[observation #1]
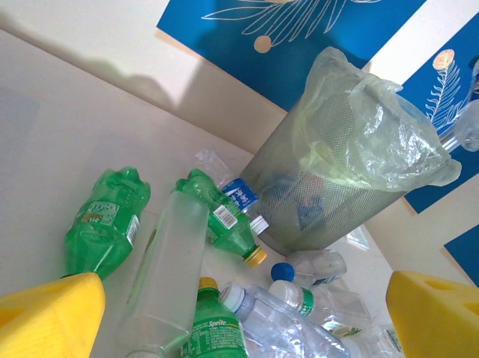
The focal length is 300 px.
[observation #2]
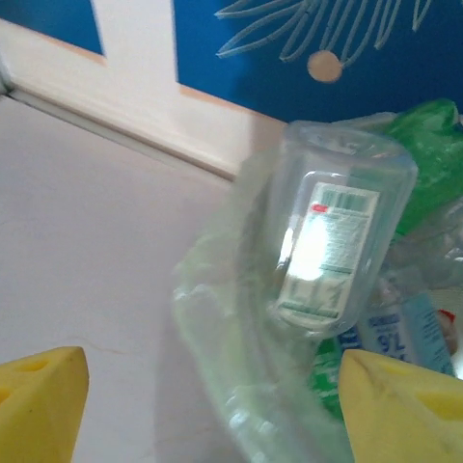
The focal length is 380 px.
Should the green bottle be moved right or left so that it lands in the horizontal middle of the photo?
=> left
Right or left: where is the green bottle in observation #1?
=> left
